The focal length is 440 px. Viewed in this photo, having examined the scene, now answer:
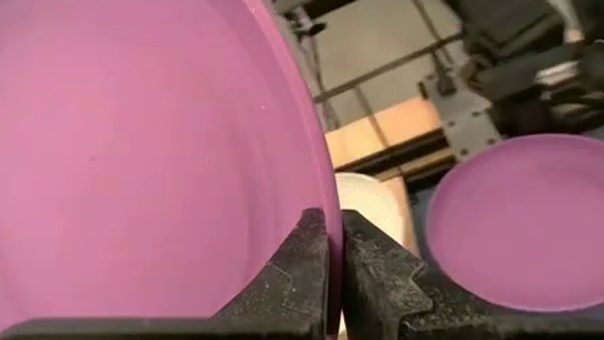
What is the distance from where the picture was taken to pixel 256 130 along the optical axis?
0.393 feet

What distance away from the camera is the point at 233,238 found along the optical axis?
0.13 metres

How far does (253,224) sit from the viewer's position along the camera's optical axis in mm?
128

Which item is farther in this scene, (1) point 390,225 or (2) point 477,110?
(2) point 477,110

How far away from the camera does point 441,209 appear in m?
0.47

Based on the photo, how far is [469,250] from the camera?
43.1cm

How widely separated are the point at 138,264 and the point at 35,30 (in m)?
0.09

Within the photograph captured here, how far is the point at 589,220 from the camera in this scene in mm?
393

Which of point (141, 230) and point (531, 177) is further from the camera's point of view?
point (531, 177)

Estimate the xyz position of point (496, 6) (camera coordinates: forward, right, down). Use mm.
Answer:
(403, 181, -153)

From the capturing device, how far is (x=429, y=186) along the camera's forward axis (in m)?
0.51

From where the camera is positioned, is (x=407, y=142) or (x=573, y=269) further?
(x=407, y=142)

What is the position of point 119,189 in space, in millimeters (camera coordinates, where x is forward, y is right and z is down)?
(146, -62, 7)

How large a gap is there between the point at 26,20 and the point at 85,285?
0.313 feet

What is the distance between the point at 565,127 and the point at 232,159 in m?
0.46

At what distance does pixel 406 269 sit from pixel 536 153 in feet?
1.45

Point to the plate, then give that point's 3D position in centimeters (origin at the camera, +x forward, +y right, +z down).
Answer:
(91,146), at (14.7, -7.2, -0.8)

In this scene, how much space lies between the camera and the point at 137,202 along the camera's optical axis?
0.14m
